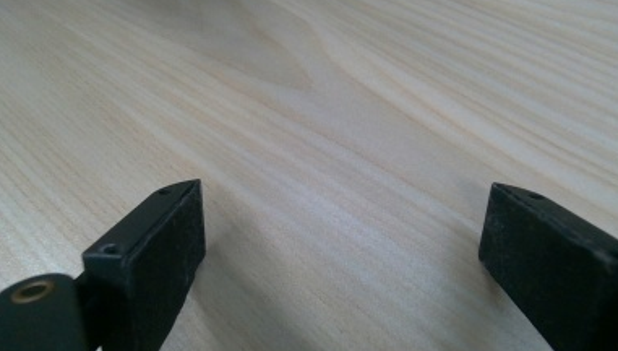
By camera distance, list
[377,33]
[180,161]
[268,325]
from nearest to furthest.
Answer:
[268,325], [180,161], [377,33]

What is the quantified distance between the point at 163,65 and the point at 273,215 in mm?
79

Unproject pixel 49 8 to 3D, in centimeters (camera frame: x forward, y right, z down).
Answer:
(15.6, -11.6, -7.5)

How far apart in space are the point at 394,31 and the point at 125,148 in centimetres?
11.6

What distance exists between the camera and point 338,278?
0.102 meters

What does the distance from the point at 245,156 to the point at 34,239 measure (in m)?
0.069

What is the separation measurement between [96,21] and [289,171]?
0.371 feet

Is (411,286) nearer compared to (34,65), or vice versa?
(411,286)

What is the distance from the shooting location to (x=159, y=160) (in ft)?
0.393

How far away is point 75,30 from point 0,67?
0.032 metres

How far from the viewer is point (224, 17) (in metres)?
0.153

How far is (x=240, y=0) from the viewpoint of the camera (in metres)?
0.158

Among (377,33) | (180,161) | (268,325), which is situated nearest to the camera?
(268,325)

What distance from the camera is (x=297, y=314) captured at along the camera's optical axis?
9.8 centimetres

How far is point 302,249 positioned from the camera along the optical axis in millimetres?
106

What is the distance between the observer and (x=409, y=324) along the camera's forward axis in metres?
0.097

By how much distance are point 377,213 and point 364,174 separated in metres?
0.014

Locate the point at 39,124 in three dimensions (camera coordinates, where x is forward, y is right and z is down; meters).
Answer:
(0.126, -0.098, -0.019)

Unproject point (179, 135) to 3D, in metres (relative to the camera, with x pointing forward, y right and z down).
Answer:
(0.124, -0.046, -0.014)

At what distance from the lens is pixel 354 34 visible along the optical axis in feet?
0.486

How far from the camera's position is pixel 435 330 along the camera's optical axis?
0.096 meters

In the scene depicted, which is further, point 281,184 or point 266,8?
point 266,8
